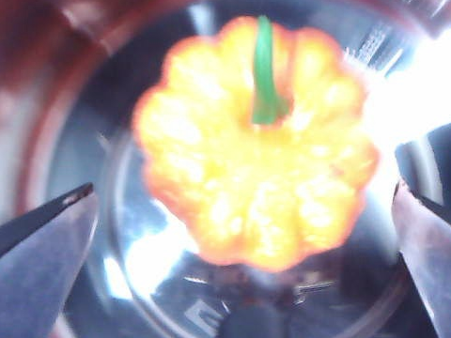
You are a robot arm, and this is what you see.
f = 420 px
The span of the orange pumpkin from edge to edge is 7.0 centimeters.
